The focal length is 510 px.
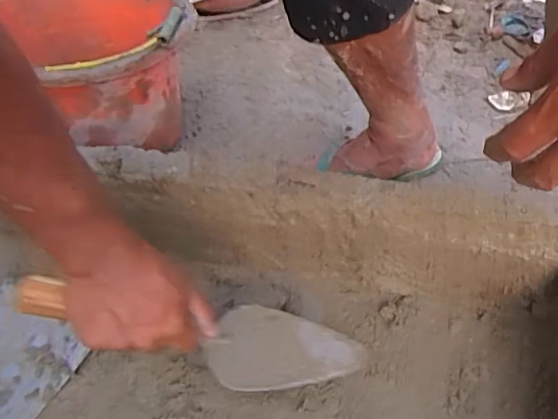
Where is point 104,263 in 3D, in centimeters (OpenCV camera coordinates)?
(-13.6, 4.5, 44.1)

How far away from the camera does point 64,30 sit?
0.800 metres

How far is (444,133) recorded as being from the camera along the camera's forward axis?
2.729 ft

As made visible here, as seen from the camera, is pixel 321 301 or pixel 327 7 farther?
pixel 321 301

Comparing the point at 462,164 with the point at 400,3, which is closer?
the point at 400,3

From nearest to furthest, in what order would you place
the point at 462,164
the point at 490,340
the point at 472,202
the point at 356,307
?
the point at 472,202
the point at 490,340
the point at 356,307
the point at 462,164

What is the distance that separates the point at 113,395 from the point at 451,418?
358 mm

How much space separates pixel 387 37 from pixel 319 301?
0.312 meters

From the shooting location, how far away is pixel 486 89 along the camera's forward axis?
2.931ft

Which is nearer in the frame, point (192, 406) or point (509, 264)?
point (509, 264)

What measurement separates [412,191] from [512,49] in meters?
0.638

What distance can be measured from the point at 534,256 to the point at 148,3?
26.25 inches

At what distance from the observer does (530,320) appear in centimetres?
51.7

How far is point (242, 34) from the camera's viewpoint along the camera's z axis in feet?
3.548

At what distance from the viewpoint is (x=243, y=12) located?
3.839ft

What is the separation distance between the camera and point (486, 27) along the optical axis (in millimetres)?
1032

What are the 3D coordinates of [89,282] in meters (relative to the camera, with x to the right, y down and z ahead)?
(-0.149, 0.061, 0.445)

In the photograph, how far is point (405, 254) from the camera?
0.533m

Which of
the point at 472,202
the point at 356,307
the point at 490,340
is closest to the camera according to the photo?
the point at 472,202

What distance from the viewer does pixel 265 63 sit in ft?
3.306

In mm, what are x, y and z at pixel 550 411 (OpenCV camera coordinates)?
(265, 198, 450)

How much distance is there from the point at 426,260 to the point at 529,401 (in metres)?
0.179

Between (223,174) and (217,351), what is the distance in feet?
0.611
